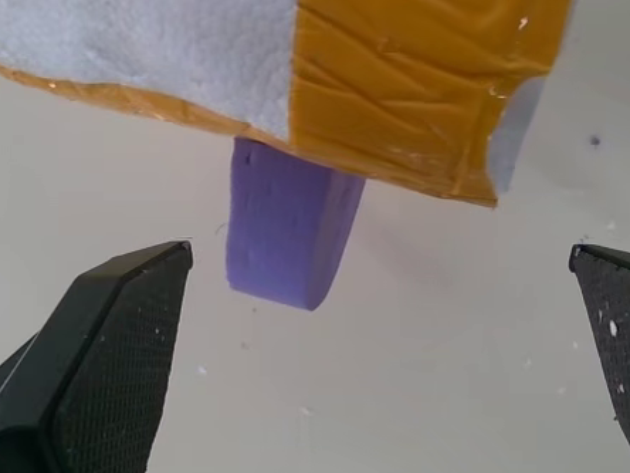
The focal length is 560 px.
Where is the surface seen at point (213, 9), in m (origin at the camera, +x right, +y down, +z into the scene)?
(-0.014, -0.031, 0.075)

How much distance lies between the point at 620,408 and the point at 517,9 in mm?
64

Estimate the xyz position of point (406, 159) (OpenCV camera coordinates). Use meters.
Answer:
(0.013, -0.011, 0.081)

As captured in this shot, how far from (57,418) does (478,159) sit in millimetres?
63

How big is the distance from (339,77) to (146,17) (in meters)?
0.030

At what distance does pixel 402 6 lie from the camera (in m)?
0.069

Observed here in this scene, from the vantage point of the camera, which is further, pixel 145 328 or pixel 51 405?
pixel 145 328

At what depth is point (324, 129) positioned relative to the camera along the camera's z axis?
7.9 cm

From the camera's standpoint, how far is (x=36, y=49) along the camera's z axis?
9.4 centimetres

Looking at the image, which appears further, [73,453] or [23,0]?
[23,0]

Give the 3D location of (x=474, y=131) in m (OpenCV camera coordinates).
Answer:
(0.022, -0.014, 0.075)

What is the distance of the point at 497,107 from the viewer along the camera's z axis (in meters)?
0.074

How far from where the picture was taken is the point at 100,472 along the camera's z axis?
2.69 inches

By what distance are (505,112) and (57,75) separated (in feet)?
0.241

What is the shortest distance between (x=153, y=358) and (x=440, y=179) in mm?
51

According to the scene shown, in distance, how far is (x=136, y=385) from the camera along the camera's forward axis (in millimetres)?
79

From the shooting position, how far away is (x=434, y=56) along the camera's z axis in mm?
70

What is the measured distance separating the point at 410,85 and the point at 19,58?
2.73 inches

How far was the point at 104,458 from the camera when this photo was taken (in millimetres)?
70

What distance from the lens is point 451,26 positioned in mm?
68
